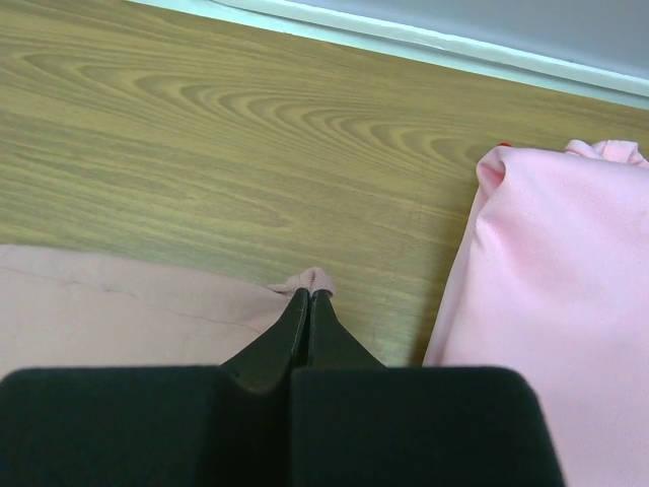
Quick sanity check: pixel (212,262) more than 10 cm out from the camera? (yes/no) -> Yes.
